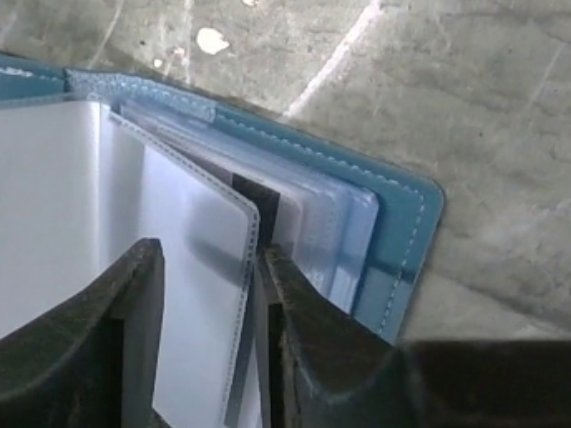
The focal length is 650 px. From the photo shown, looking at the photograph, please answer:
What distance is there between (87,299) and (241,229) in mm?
51

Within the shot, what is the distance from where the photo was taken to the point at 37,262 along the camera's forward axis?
0.186 m

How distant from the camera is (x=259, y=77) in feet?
0.497

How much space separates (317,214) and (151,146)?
4.5 cm

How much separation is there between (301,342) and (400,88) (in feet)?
0.227

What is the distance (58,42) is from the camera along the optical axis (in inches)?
6.96

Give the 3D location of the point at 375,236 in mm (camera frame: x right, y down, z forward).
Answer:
(21, 5, 154)

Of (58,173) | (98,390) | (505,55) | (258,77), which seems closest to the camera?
(98,390)

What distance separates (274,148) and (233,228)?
0.071 feet

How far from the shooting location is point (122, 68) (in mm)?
170

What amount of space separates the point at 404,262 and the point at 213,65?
65 mm

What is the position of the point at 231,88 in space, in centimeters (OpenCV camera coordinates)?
(-1.3, -3.1, 15.7)

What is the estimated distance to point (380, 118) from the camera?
142 millimetres

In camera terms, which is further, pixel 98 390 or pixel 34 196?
pixel 34 196

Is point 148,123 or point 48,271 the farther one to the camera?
point 48,271

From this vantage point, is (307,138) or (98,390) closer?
(98,390)

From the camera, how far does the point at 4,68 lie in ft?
0.555

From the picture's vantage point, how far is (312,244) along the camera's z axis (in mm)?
155

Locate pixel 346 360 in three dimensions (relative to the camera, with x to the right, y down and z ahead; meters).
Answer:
(0.007, 0.018, 0.081)

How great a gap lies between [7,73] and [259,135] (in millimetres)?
73

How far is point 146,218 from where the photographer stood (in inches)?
6.73

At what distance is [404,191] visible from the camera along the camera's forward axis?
0.479 ft

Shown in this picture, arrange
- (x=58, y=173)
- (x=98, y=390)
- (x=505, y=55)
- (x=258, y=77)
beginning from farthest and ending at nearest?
(x=58, y=173) > (x=258, y=77) > (x=505, y=55) > (x=98, y=390)
